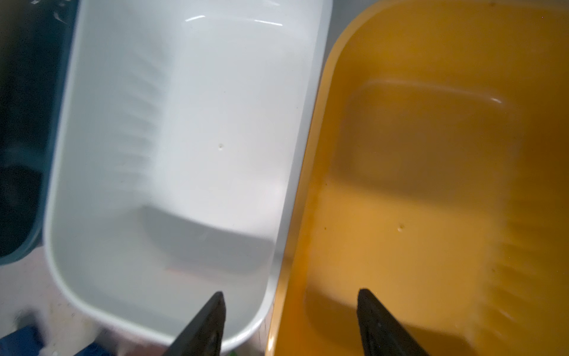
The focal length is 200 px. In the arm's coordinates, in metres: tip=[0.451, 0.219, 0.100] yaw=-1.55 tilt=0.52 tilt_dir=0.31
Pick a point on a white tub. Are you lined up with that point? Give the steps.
White tub: at (101, 154)
Spot straight below the gripper: (292, 283)
Error right in the image ≈ -0.151 m
Error up in the image ≈ 0.076 m
Image right, in the arm's axes = (cos(yaw), sin(yaw)) = (cos(-1.55), sin(-1.55)) = (0.021, -1.000)
Image up, in the arm's axes = (-sin(yaw), cos(yaw)) = (1.000, 0.021)
Move = error right × image right + error up × image up = -0.151 × (0.021, -1.000) + 0.076 × (1.000, 0.021) = (0.073, 0.153) m
Target = tip + move = (0.451, 0.219) + (0.073, 0.153) = (0.524, 0.372) m
Distance to move = √(0.073² + 0.153²) = 0.170 m
Lined up (within 0.02 m)? 0.170 ≥ 0.02, so no
